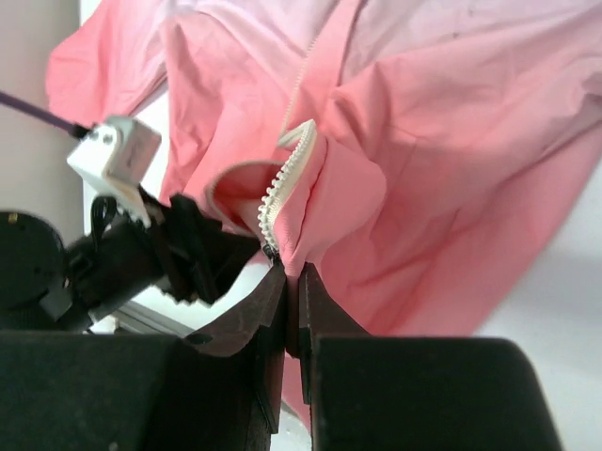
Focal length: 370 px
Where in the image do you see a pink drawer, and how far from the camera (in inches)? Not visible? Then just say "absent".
absent

Please tell me the depth of pixel (479, 125) as seen from the camera. Measure in inches.
10.5 in

Give the pixel coordinates of the jacket. Not visible? Then just say "absent".
(452, 168)

